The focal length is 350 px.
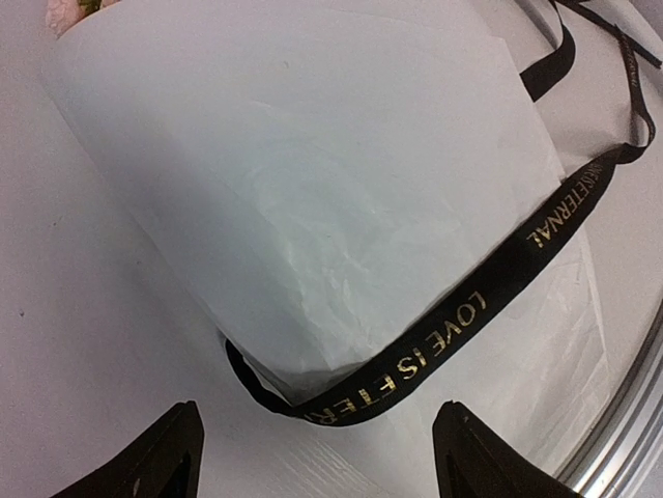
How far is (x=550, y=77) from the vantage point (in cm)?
23.1

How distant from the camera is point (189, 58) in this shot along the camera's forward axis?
14.3cm

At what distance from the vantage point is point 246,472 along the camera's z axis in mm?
164

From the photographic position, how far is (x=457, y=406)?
0.086 metres

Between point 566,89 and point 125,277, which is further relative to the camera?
point 566,89

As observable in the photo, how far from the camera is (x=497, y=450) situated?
0.063 meters

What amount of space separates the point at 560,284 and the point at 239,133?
177 millimetres

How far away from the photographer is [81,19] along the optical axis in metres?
0.164

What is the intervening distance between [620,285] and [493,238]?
161 millimetres

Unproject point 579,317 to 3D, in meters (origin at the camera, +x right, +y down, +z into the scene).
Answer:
(0.139, 0.041, 0.153)

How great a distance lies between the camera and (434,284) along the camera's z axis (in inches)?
5.98

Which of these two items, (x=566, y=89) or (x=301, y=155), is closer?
(x=301, y=155)

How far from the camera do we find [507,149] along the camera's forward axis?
16.6cm

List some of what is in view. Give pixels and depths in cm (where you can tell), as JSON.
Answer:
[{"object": "paper", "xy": [311, 187], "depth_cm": 15.1}, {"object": "ribbon", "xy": [456, 322], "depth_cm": 14.6}, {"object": "rail", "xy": [632, 415]}]

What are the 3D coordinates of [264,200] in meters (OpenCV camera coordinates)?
(-0.025, -0.018, 0.151)

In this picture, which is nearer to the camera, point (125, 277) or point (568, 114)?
point (125, 277)

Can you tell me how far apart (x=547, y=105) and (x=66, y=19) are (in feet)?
1.163

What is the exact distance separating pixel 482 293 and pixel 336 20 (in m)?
0.151
